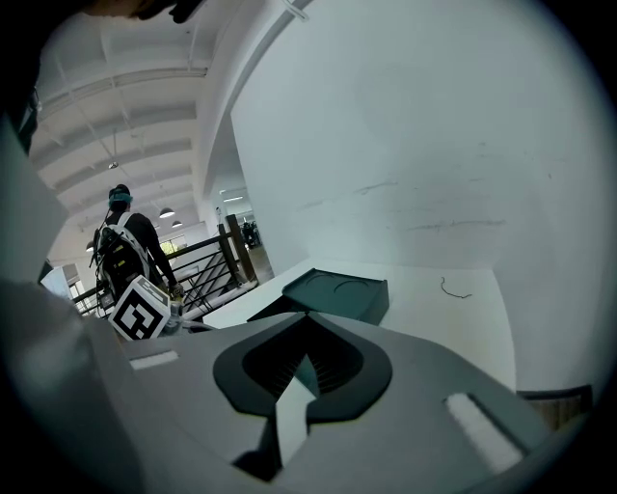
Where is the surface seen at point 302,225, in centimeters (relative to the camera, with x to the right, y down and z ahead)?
(-4.3, -9.7, 77.7)

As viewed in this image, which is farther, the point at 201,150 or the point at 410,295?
the point at 201,150

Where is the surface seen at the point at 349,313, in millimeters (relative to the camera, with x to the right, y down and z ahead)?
(74, 133, 257)

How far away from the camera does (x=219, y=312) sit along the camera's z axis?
47.8 centimetres

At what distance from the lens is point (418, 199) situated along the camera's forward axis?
36.5 centimetres

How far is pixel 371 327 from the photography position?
0.264 ft

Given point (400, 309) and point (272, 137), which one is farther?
point (272, 137)

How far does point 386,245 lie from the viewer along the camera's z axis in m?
0.49

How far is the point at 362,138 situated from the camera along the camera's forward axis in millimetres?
408

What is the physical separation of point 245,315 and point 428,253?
629mm

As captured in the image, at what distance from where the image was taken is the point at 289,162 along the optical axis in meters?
0.68

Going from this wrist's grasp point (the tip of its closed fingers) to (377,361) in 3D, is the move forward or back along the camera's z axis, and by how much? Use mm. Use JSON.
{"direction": "back", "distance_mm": 56}

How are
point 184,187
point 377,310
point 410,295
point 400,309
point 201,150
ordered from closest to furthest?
point 377,310 < point 400,309 < point 410,295 < point 201,150 < point 184,187

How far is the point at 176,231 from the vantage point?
13.567 ft

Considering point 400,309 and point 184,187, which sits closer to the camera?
point 400,309

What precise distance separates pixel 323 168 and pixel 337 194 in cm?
12.6

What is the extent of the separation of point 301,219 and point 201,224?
5533mm

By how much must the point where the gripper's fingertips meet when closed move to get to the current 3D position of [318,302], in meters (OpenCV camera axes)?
(0.026, 0.081, 0.209)

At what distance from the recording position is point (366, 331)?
0.250 feet

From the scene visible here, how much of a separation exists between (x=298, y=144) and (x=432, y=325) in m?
0.79

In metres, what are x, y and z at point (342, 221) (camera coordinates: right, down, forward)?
(0.134, -0.090, 0.589)

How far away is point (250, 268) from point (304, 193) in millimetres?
1930

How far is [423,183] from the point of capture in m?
0.34

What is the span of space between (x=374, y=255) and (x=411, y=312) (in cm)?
28.3

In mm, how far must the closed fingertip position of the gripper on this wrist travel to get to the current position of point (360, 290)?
243

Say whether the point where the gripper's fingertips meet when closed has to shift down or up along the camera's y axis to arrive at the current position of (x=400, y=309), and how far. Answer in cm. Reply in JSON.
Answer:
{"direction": "down", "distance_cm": 10.4}

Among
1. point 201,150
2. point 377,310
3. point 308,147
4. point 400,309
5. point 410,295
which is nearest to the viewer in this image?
point 377,310
